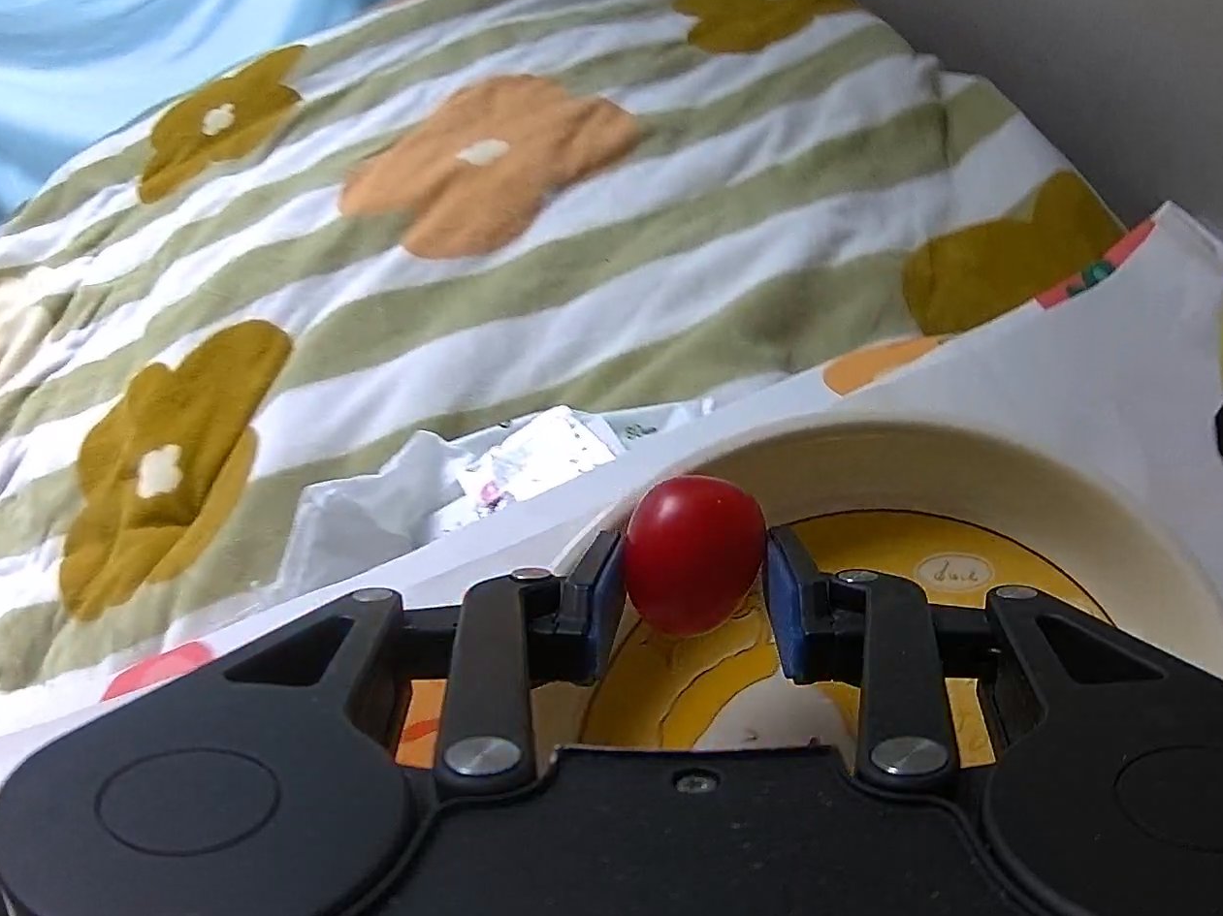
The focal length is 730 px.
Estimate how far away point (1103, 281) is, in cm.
25.9
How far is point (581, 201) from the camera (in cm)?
58.8
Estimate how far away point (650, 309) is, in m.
0.507
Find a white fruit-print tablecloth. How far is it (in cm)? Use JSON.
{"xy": [1020, 353], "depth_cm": 24.4}
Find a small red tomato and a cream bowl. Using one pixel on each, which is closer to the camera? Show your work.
Small red tomato: at (695, 553), depth ≈ 13.3 cm
Cream bowl: at (1049, 479), depth ≈ 18.1 cm
Comparison: 13.3 < 18.1
Closer to the camera: small red tomato
